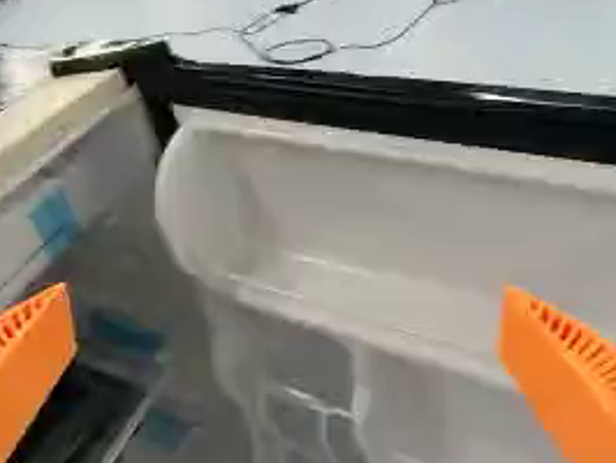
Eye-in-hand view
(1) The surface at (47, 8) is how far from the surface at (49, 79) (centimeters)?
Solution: The distance is about 386.3 cm.
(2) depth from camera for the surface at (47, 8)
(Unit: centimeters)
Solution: Close to 363.9 cm.
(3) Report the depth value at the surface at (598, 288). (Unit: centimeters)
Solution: I'd estimate 34.9 cm.
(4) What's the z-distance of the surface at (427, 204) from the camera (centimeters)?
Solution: Around 37.5 cm.
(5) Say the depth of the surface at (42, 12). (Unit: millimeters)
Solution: Close to 3570 mm.
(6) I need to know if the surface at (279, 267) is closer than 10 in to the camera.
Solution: No.
